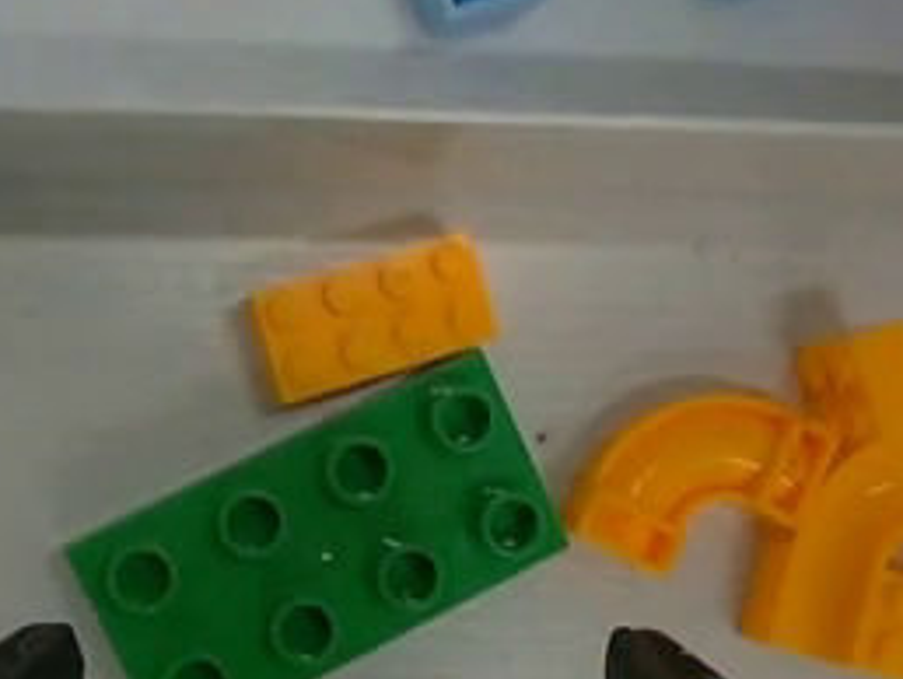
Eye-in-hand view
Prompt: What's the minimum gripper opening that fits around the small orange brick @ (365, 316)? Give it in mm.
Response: around 16 millimetres

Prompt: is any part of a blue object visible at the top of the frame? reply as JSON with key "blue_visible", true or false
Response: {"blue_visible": true}

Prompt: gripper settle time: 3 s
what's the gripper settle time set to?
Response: The gripper settle time is 3 s.

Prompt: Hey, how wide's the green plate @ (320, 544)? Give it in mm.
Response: around 30 millimetres

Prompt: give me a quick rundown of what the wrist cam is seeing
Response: A green toy brick with round hollow studs lies on a pale surface, with a smaller yellow-orange studded brick right beside it. Curved yellow-orange pieces sit over on the right, and part of something blue shows at the top edge. Dark gripper tips poke in at the bottom.

